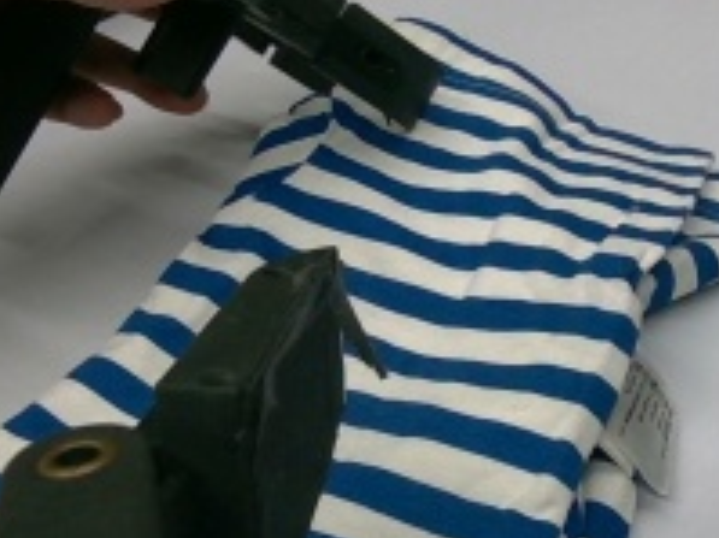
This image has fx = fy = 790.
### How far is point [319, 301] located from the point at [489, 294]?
11.7 centimeters

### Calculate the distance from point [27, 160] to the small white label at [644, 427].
26.2 centimeters

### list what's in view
striped folded cloth, fabric tag, dark gripper parts, someone's fingers, pale surface

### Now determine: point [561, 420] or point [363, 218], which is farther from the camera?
Point [363, 218]

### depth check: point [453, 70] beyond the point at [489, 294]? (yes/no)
Yes

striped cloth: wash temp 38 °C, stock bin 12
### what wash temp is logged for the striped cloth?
38 °C

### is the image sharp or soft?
It's fairly soft and low-res, with fine details blurred.

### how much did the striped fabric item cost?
Can't tell the price from the photo.

